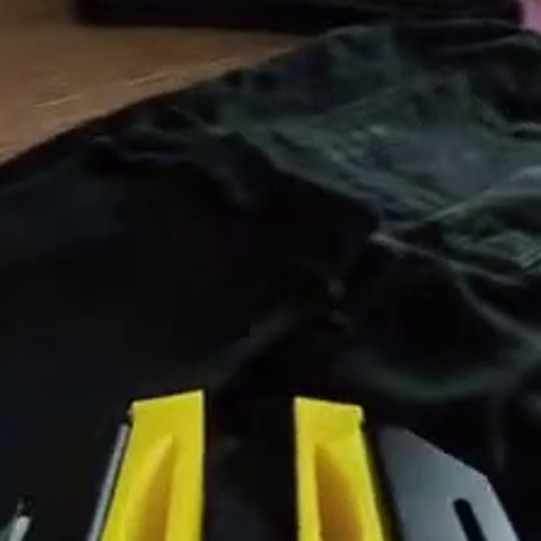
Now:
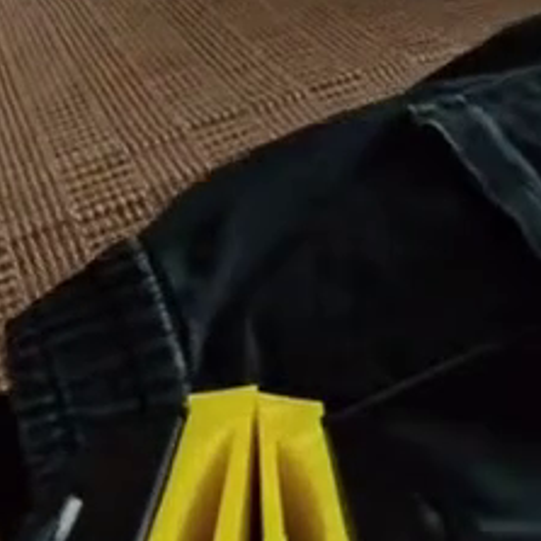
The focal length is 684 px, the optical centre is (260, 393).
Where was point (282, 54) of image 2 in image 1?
out of view
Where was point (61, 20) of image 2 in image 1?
out of view
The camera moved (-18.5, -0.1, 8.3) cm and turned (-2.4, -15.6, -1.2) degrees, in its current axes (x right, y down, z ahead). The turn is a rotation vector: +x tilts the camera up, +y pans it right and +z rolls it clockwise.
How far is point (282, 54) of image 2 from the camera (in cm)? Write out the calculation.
Same point in image 1: out of view, so can't triangulate
Depth by eye ≈ 37.5 cm
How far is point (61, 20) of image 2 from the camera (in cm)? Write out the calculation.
Same point in image 1: out of view, so can't triangulate
Depth by eye ≈ 42.9 cm
